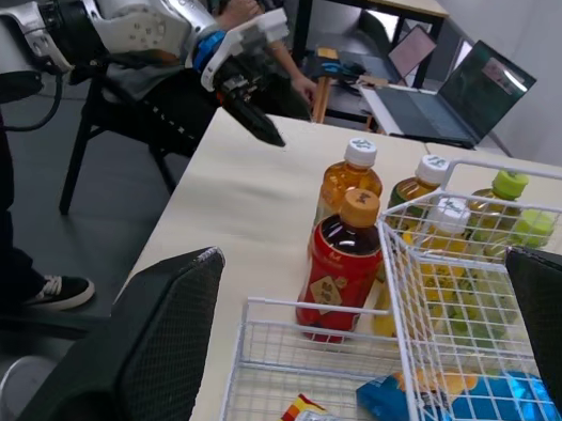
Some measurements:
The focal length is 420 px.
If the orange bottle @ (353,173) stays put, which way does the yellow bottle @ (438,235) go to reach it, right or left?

Left.

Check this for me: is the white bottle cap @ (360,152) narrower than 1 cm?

No.

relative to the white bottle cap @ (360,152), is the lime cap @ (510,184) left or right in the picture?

Right.

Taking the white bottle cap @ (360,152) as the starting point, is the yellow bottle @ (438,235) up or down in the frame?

Down.

